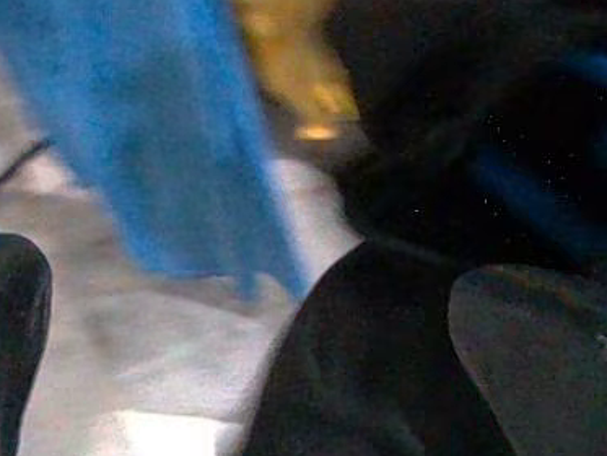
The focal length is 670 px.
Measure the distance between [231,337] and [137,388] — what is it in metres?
0.137

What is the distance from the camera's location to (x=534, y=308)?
8.6cm

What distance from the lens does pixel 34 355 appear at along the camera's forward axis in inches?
3.60

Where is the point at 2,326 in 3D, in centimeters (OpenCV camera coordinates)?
(-3.6, 1.2, 7.5)

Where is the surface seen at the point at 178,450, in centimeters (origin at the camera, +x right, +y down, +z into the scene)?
(-14.8, 26.4, 75.8)

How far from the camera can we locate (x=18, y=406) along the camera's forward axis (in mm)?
86

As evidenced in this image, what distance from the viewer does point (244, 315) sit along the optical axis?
872 millimetres

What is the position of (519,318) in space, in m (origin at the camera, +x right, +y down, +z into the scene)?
(0.028, 0.012, 0.089)

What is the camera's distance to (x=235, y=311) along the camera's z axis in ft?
2.868

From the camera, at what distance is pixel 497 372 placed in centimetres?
9.6

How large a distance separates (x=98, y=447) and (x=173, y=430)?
91 millimetres

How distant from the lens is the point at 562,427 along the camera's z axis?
8.0cm

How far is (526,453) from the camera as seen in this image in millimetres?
88

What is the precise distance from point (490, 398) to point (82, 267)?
86.3 cm

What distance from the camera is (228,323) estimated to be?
86.3 cm

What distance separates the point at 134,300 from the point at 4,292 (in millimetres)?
821
